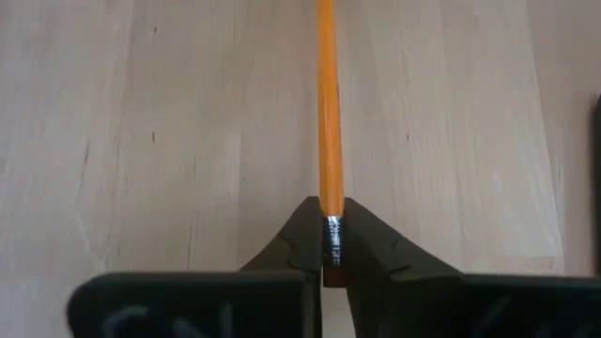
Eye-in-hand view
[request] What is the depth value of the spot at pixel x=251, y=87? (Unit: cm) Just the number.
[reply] 12.7
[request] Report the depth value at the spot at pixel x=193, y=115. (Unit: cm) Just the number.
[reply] 12.2
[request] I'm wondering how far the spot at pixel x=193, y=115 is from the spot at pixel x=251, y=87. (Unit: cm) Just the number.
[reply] 2.6
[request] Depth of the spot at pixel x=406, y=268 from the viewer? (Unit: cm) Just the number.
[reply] 6.0
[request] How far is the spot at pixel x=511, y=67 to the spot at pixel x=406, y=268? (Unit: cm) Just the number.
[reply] 13.4
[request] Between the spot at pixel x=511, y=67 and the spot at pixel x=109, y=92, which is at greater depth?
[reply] spot at pixel x=511, y=67
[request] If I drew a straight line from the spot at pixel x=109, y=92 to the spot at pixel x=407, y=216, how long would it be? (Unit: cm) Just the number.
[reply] 13.0
